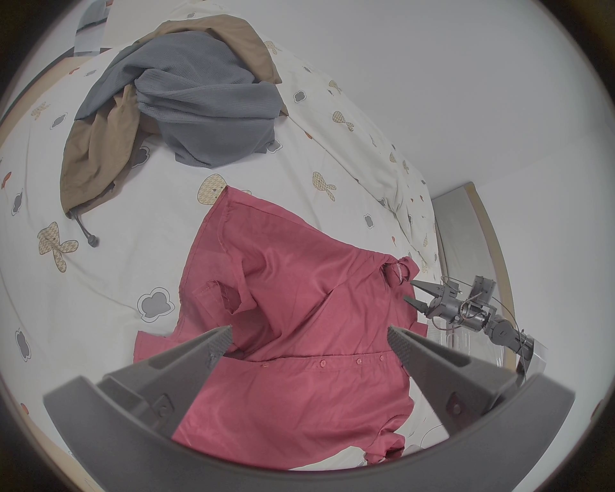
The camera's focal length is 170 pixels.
I'm trying to figure out how much farther back the point at x=211, y=162 is than the point at x=222, y=339. Any idea? A rough figure will do.
about 146 mm
Let me know the depth of the point at x=179, y=222. A rough figure will do.
about 188 mm
From the camera's point of view, is the point at x=359, y=226 or the point at x=261, y=324 farther away?
the point at x=359, y=226
How far back from the lens is the point at x=373, y=291? A rough figure will do.
about 378 mm
depth from camera for the point at x=191, y=147
A rough figure will do.
about 189 mm
